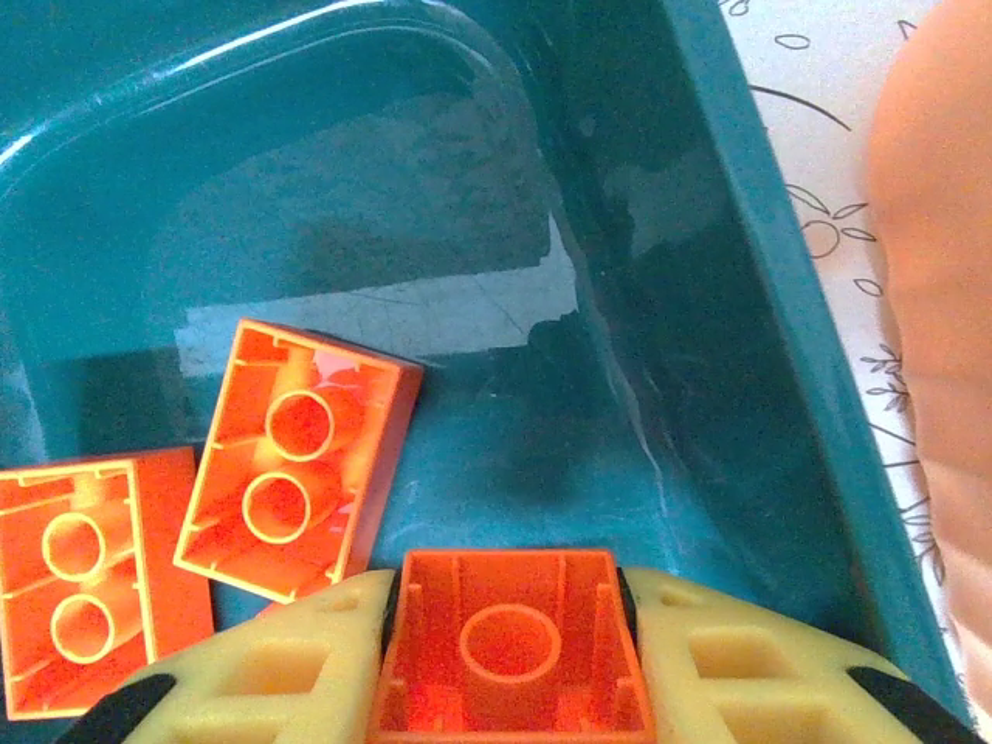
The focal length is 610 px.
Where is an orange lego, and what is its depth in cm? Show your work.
Position in the image: (307, 430)
Edge pixels: (259, 594), (332, 342)
Size in the image = √((332 − 259)² + (594 − 342)²) = 262 px
Physical size ≈ 4.9 cm
Depth = focal length × physical size ÷ size in the image = 610 × 4.9 ÷ 262 = 11.4 cm
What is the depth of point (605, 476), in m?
0.126
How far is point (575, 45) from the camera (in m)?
0.103
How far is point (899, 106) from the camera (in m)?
0.117
